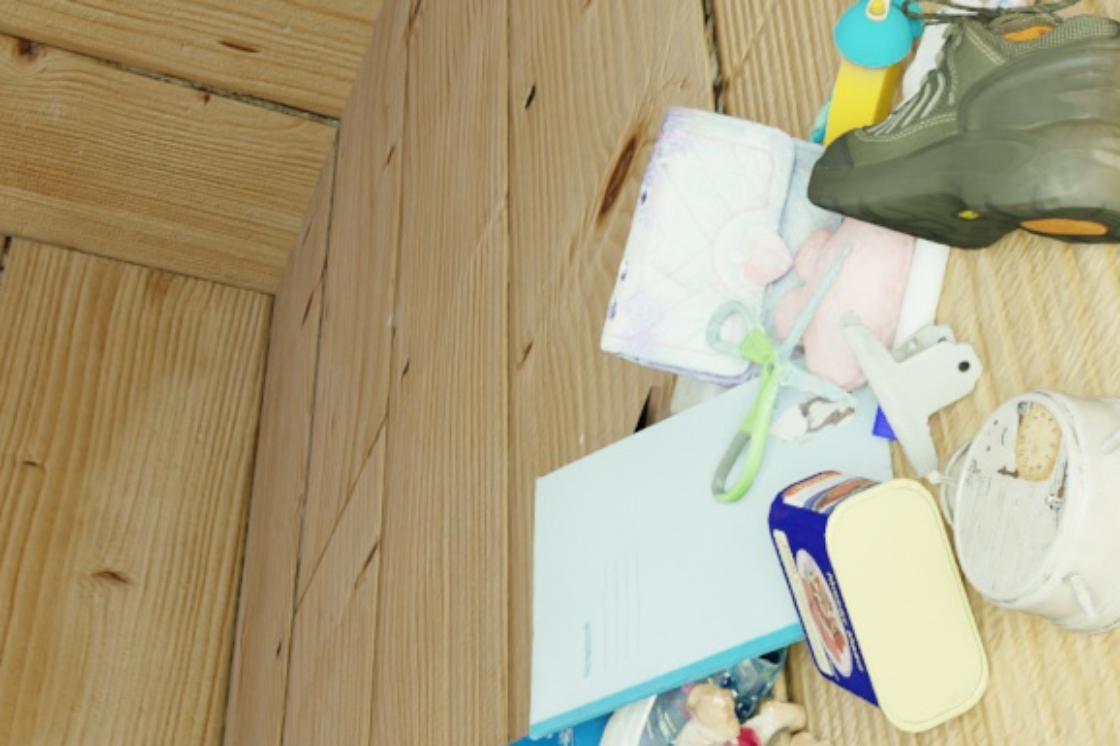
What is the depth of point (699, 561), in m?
1.014
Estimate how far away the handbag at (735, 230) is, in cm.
109.1
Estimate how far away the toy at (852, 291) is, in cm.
100.4
